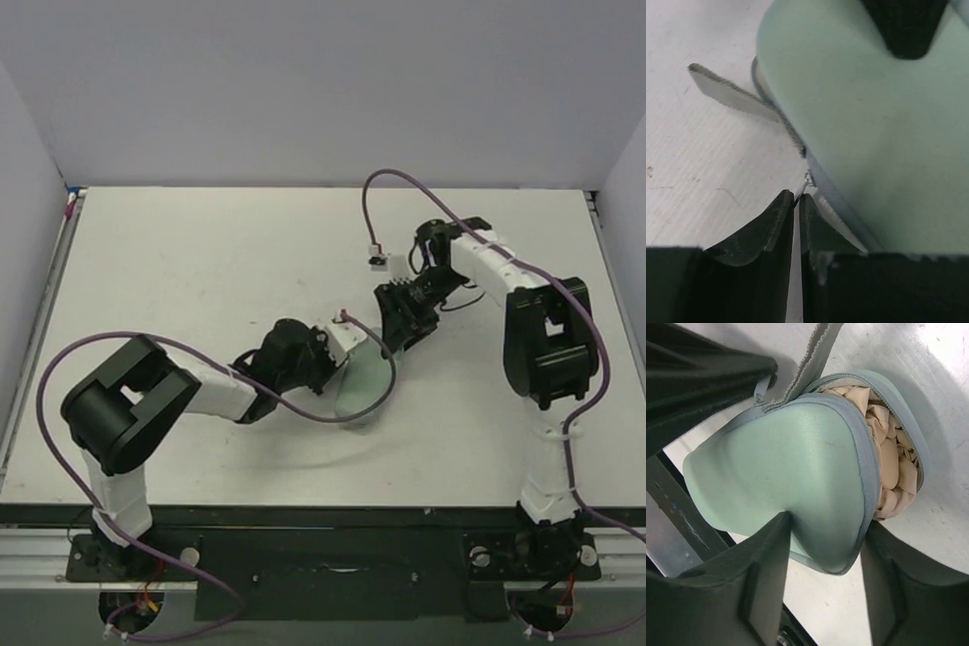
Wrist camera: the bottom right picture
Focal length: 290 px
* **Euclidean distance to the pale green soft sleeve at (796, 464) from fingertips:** 3.8 cm
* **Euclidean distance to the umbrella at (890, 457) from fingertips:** 4.7 cm
